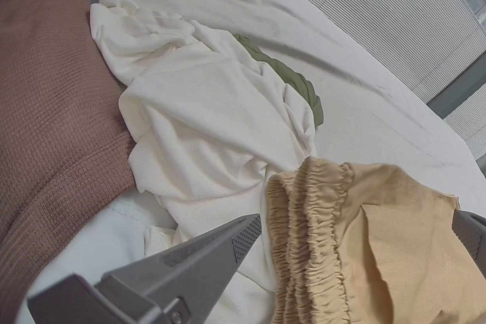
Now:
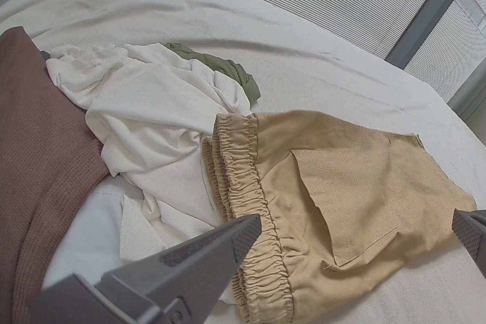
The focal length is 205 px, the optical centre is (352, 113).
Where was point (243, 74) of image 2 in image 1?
[313, 94]
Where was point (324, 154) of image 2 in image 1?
[389, 212]
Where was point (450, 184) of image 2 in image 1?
hidden
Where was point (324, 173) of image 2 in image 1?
[389, 238]
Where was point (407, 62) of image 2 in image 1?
[447, 113]
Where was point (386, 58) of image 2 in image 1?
[428, 104]
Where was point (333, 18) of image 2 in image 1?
[387, 52]
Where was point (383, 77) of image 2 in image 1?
[428, 125]
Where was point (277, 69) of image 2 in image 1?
[338, 95]
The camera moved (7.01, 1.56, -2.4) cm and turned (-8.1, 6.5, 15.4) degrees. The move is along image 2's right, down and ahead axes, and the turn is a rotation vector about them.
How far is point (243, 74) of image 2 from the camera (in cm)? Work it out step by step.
Same point in image 1: (313, 94)
Lens distortion: too large to triangulate
Depth ~ 28.4 cm
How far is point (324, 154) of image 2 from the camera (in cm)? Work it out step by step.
Same point in image 1: (389, 212)
Lens distortion: too large to triangulate
Depth ~ 24.0 cm
